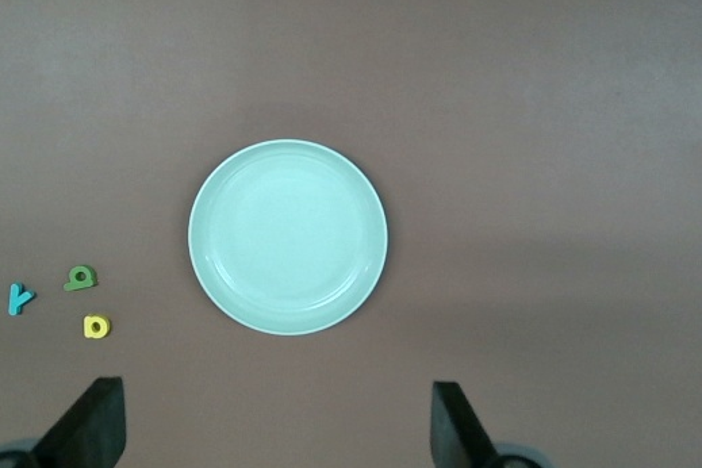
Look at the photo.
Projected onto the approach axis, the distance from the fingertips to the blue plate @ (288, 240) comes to 37.7 cm.
